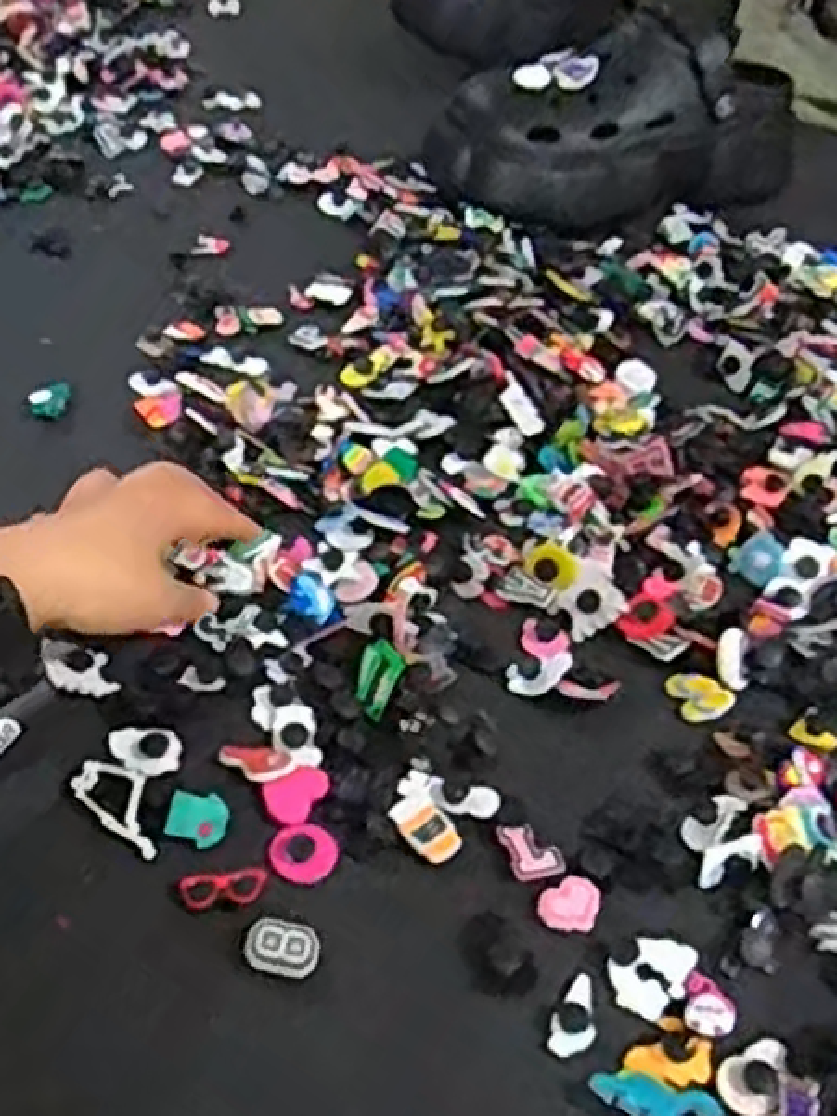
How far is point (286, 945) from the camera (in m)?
0.407
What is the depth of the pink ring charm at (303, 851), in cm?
44.4
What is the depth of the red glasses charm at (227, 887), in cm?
42.6
